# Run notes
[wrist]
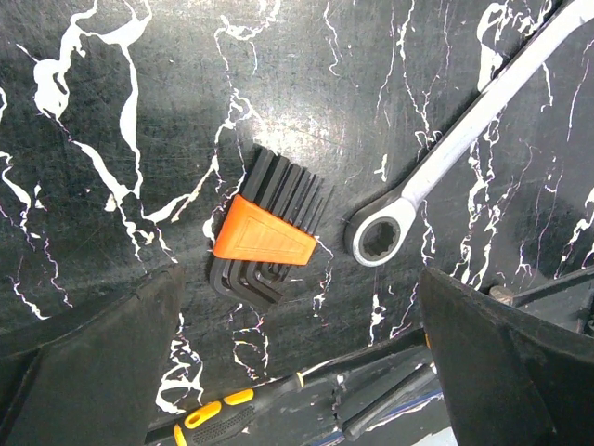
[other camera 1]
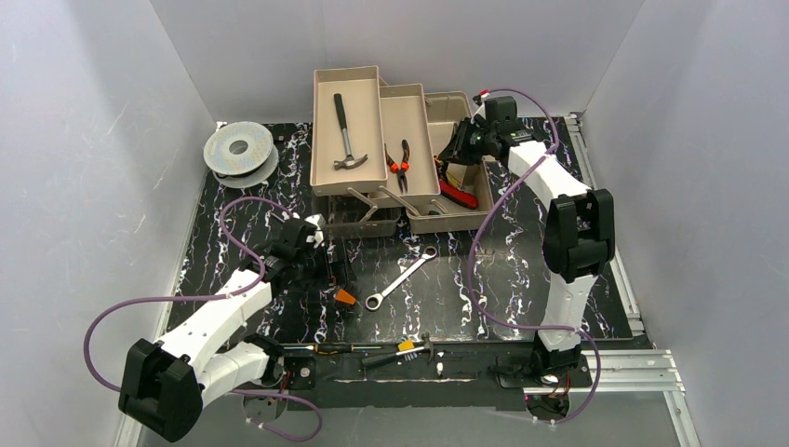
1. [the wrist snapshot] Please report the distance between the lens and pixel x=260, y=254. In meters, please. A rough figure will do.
approx. 0.20 metres
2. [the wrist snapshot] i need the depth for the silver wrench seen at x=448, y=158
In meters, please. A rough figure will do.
approx. 0.23 metres
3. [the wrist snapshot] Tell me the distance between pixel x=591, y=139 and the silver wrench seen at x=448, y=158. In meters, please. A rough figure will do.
approx. 0.15 metres
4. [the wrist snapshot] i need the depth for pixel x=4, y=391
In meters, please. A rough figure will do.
approx. 0.06 metres
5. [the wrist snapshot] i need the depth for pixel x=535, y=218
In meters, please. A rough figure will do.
approx. 0.30 metres
